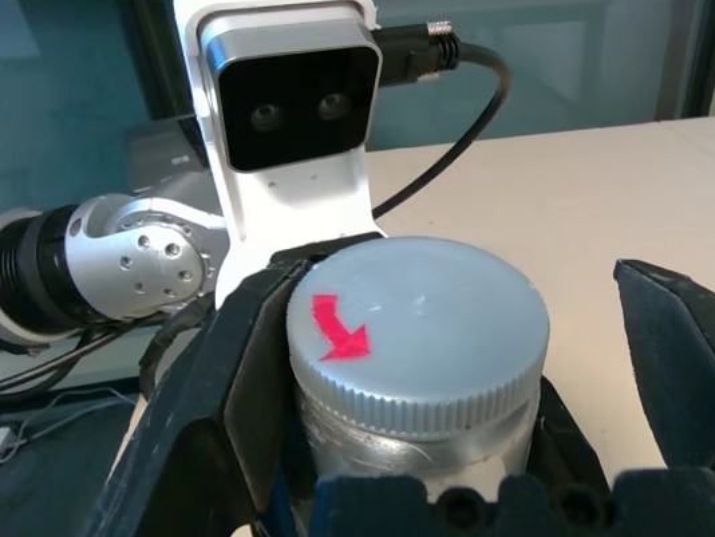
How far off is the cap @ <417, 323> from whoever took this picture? Maybe 9.8 cm.
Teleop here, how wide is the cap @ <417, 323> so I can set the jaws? My estimate is 4.7 cm.
